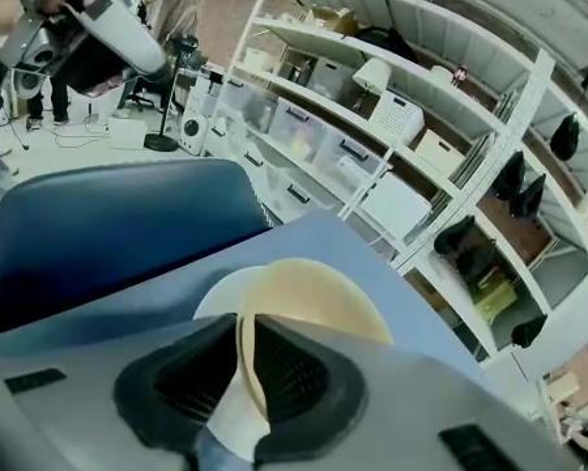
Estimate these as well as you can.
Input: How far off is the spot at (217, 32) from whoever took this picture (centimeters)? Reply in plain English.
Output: In camera coordinates, the spot at (217, 32) has a depth of 179.1 cm.
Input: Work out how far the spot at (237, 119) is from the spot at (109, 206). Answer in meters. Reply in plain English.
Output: From the spot at (237, 119) to the spot at (109, 206) it is 1.616 m.
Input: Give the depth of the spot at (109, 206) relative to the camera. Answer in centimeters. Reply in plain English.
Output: The spot at (109, 206) has a depth from the camera of 11.8 cm.
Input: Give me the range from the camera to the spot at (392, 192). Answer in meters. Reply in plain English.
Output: Seen from the camera, the spot at (392, 192) lies at a depth of 1.017 m.
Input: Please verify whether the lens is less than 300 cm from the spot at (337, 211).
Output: yes
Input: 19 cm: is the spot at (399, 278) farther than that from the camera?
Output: yes
